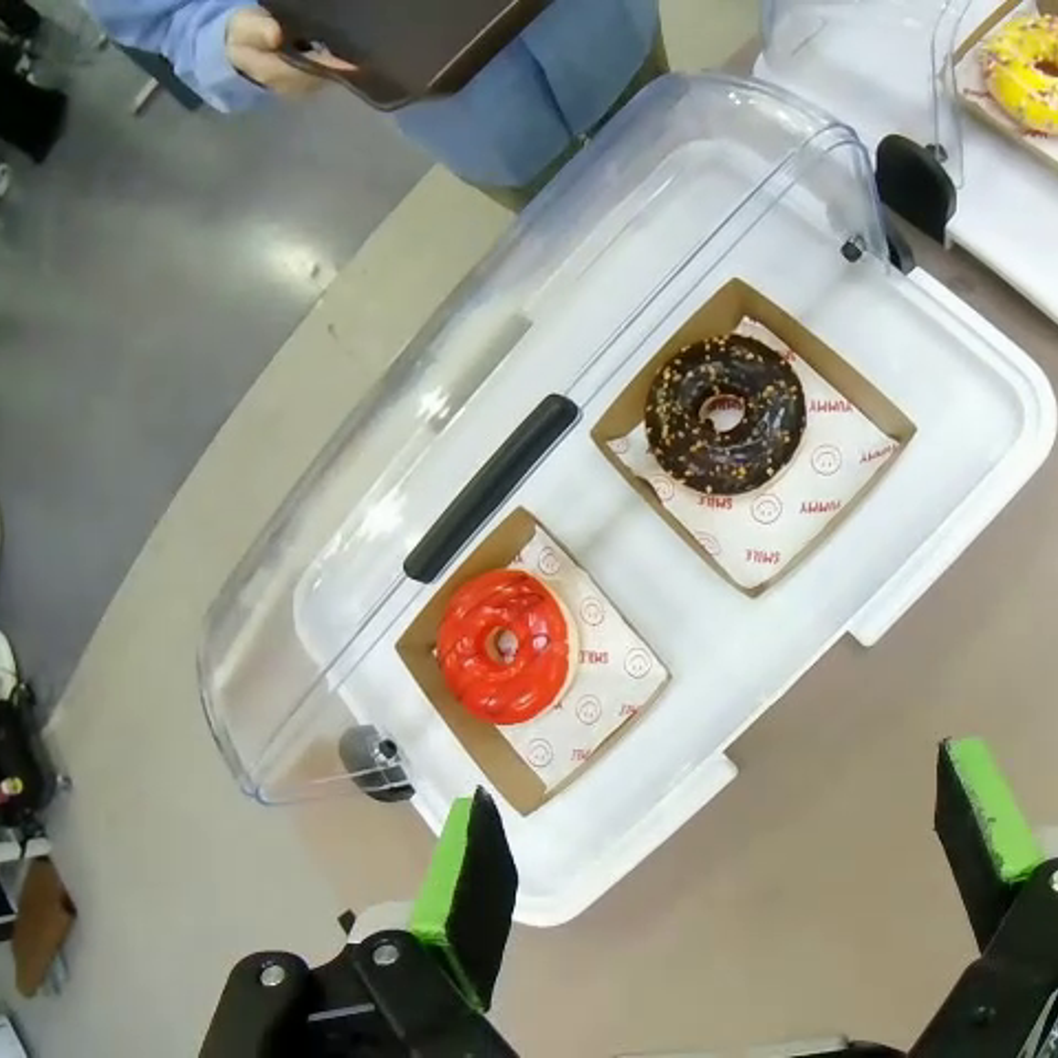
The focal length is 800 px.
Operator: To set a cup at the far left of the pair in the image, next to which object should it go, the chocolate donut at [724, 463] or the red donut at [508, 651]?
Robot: the red donut
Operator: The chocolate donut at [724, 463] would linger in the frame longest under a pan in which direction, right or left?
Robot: right
